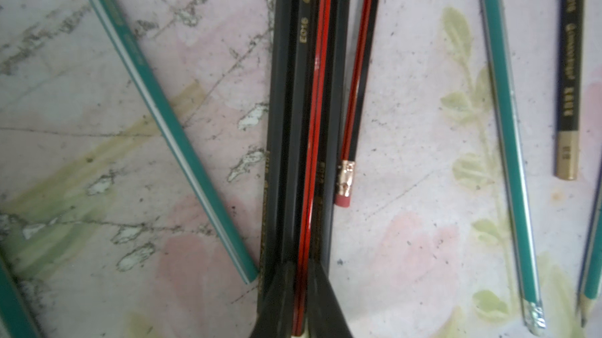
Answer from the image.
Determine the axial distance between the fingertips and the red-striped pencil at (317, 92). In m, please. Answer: Around 0.032 m
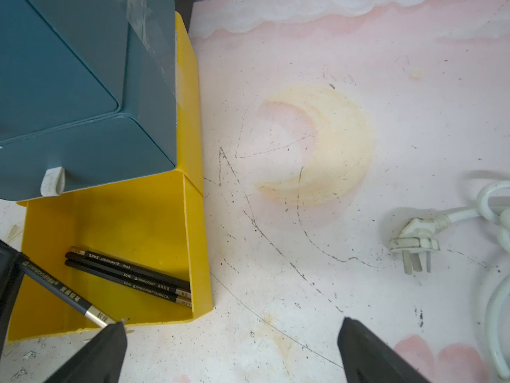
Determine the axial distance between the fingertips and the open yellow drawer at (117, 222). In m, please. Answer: Around 0.185 m
